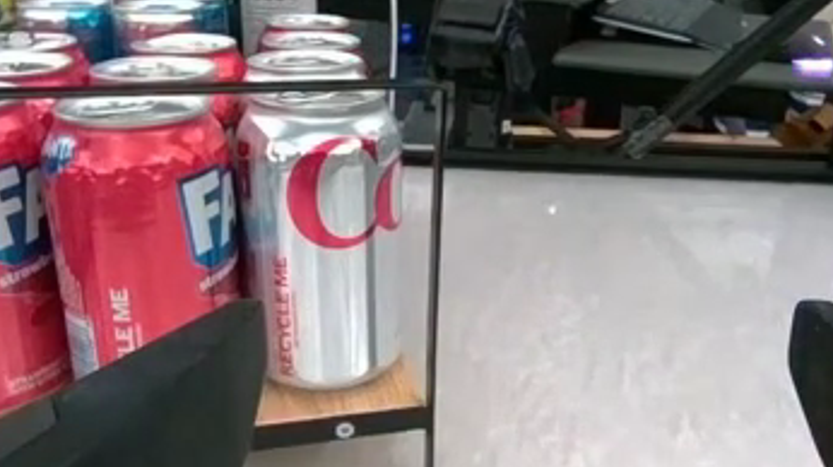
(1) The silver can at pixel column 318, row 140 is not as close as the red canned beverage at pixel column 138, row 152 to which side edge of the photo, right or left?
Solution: left
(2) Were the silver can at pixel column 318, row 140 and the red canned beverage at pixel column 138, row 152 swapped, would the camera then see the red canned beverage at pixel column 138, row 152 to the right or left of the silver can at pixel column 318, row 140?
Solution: right
